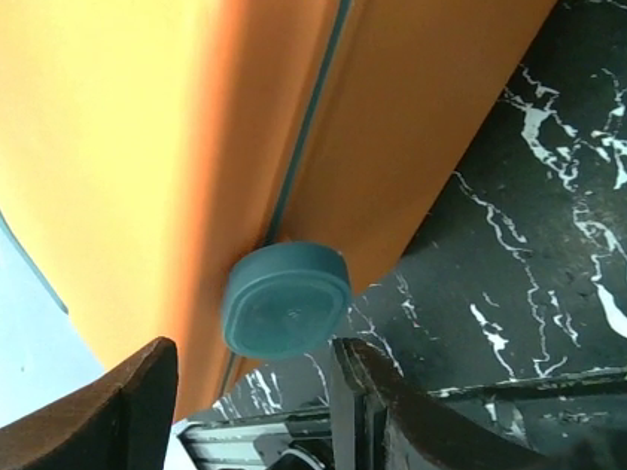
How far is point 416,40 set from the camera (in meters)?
0.149

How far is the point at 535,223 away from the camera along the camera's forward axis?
250 millimetres

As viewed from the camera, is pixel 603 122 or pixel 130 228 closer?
pixel 130 228

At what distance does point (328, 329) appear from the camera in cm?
17.3

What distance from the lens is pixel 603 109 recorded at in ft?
0.699

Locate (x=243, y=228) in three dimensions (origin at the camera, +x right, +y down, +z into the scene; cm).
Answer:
(-1.8, -0.2, 14.8)

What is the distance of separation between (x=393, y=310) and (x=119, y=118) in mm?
233

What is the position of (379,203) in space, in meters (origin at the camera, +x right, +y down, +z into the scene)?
(0.024, -0.011, 0.216)

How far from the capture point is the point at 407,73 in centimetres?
15.7

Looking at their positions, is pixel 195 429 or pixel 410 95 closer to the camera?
pixel 410 95

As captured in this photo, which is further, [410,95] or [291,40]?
[410,95]

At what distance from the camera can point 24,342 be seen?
2.181 ft

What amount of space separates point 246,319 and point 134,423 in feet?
0.208

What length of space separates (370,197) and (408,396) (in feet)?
0.362

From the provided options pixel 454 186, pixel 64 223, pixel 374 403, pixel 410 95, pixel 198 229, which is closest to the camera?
pixel 374 403

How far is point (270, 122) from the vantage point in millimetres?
124

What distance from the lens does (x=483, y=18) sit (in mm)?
170

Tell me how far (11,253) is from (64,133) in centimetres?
60.0

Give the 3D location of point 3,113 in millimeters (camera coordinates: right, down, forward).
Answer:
(-104, -41, 195)

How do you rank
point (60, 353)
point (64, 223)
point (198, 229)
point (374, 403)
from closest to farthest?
1. point (374, 403)
2. point (198, 229)
3. point (64, 223)
4. point (60, 353)

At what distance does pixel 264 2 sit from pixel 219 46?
0.011 m

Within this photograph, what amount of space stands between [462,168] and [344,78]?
14.5 cm

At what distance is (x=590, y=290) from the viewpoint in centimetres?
24.5
